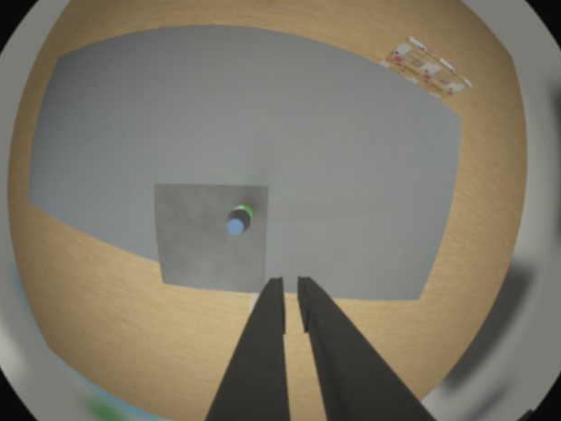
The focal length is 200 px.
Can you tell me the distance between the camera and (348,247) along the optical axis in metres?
0.567

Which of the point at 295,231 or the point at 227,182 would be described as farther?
the point at 295,231

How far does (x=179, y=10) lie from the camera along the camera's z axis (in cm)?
100.0

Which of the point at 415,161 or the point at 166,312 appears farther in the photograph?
the point at 166,312

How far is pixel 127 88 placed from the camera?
17.21 inches

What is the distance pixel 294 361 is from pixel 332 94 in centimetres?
214.4

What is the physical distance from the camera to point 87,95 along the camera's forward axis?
415 millimetres

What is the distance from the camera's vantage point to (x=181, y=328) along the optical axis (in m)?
1.460

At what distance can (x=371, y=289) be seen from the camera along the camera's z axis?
600mm

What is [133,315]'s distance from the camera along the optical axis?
1.415m

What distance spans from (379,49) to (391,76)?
4.214 ft

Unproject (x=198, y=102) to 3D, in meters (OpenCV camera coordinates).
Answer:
(-0.229, -0.303, 0.472)

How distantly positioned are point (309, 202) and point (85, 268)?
2.331m

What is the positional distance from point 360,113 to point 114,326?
2.806 metres

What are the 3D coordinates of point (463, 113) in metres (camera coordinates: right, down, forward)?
(1.963, -1.050, 1.325)

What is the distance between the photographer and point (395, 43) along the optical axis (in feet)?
3.878

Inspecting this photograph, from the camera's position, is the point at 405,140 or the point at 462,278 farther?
the point at 462,278
